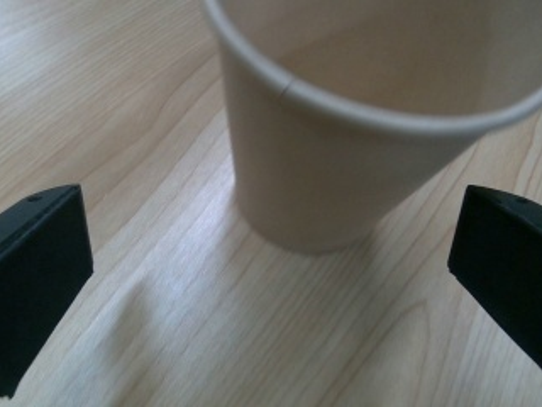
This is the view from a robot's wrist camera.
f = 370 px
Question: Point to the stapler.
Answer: not visible

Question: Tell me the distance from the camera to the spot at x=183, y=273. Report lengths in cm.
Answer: 12.5

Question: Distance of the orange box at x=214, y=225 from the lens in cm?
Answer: not in the image

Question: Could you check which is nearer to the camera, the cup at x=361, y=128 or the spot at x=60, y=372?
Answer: cup at x=361, y=128

